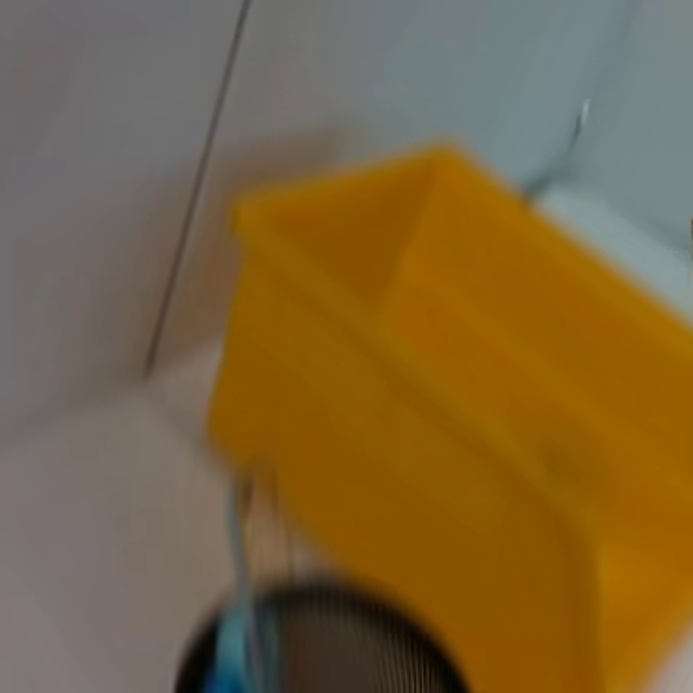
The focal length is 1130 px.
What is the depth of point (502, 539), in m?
0.396
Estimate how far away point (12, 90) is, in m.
0.365
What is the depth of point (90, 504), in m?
0.451
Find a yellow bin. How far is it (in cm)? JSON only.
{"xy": [463, 404], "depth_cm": 39.1}
